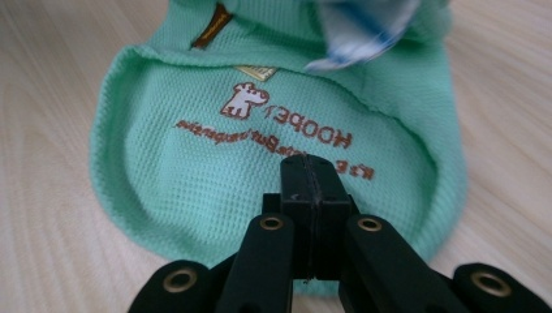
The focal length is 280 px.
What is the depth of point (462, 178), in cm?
12.3
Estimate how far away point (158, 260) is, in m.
0.117
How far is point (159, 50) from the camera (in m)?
0.163
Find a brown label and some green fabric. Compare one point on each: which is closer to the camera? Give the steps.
Brown label: pixel (221, 18), depth ≈ 16.8 cm
Green fabric: pixel (185, 163), depth ≈ 13.6 cm
Compare the depths: 13.6 < 16.8
Answer: green fabric
